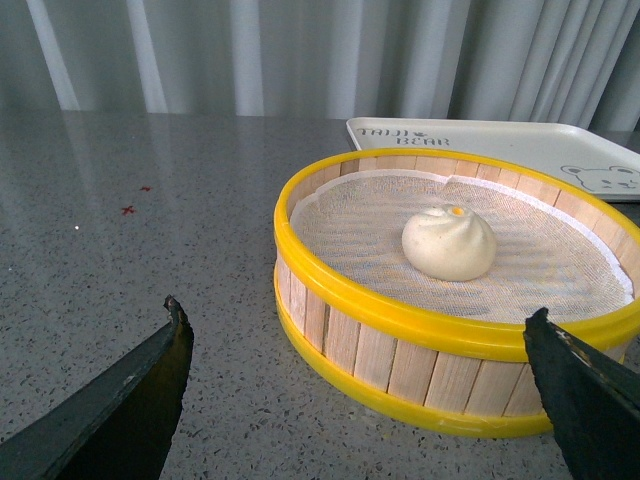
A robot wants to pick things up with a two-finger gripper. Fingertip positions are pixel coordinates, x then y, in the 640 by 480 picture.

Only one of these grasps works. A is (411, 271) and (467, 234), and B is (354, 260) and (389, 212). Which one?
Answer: A

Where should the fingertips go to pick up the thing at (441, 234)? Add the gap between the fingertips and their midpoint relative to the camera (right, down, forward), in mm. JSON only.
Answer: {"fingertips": [[379, 238], [515, 261]], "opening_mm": 88, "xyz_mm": [83, 3, 261]}

